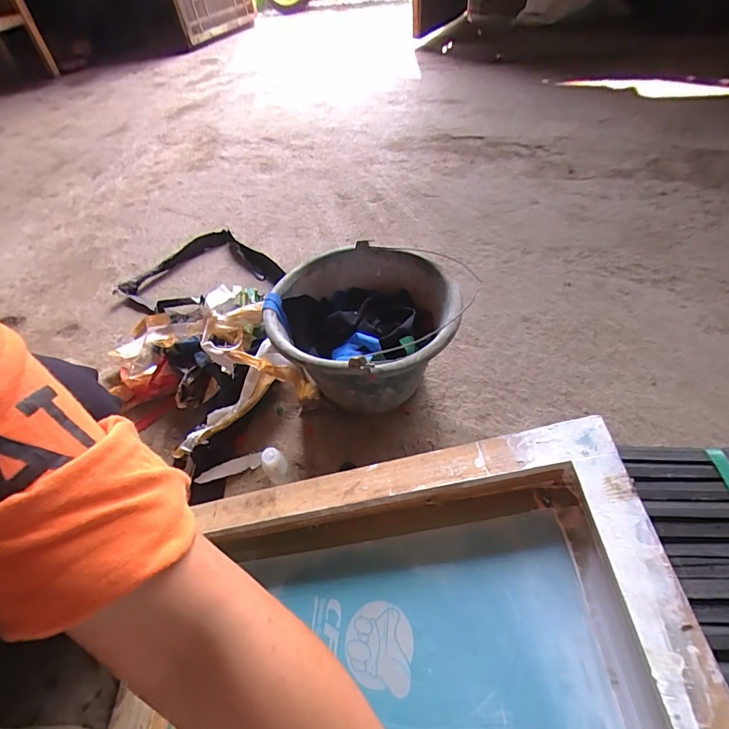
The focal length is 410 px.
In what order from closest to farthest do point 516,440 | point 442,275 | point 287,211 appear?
point 516,440, point 442,275, point 287,211

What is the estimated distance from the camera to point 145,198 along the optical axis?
112.6 cm

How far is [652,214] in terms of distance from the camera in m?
0.89

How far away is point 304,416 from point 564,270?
0.57m

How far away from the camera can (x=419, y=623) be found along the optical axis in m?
0.35

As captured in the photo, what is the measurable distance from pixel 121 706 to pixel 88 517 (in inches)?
14.03

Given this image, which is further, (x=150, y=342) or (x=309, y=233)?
(x=309, y=233)

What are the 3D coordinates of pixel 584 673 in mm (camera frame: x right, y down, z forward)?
(155, 218, 289)

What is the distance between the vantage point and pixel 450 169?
1.07 meters

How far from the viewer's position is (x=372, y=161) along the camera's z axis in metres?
1.13

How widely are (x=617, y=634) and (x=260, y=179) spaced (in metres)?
1.20

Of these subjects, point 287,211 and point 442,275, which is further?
point 287,211

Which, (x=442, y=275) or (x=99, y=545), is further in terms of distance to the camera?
(x=442, y=275)

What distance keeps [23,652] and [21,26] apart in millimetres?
2723

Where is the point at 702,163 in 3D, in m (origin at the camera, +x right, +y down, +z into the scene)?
(0.876, -0.522, 1.062)

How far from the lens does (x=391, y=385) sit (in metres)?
0.53

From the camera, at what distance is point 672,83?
51.78 inches

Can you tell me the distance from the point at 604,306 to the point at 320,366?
546 mm

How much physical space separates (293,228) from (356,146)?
1.436 ft

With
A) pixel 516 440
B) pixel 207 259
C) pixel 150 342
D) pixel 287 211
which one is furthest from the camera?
pixel 287 211

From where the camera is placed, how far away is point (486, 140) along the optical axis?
1.18 metres

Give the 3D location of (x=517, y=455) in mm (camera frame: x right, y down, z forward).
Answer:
(135, 80, 360)

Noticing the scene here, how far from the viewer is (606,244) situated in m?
0.84
